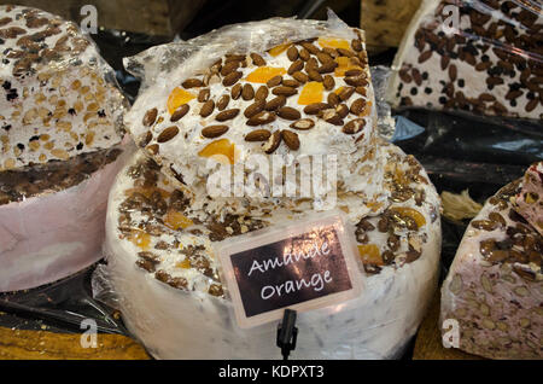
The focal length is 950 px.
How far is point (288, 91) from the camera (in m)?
0.769
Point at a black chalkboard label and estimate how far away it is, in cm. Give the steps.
Position in the image: (290, 268)
Edge pixels: (227, 286), (352, 251)
Size in the image = √((352 − 227)² + (286 − 251)²) = 130 px
Physical size ≈ 10.0 cm
Depth = focal length × physical size ÷ size in the image = 950 × 10.0 ÷ 130 = 73.1 cm
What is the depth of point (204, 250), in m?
0.785
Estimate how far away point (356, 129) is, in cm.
75.7
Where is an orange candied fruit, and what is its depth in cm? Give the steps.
Position in the image: (264, 74)
Edge pixels: (245, 79), (285, 69)
Size in the image = √((285 − 245)² + (79 − 69)²) = 41 px
Physical size ≈ 3.4 cm
Depth = focal length × physical size ÷ size in the image = 950 × 3.4 ÷ 41 = 78.8 cm
